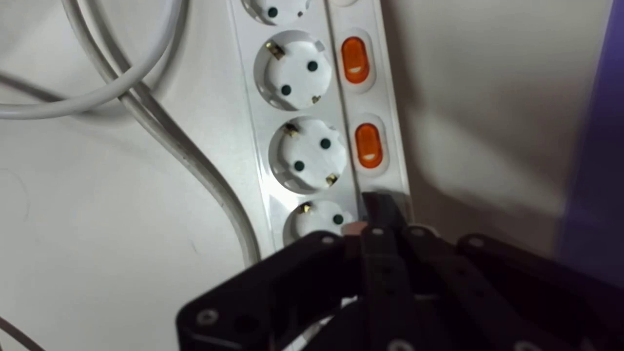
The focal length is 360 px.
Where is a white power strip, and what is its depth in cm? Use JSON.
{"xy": [313, 47], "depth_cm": 18.7}
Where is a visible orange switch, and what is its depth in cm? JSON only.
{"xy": [356, 64], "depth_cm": 17.6}
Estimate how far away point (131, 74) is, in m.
0.216
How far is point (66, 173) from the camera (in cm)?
24.8
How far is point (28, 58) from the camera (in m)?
0.244
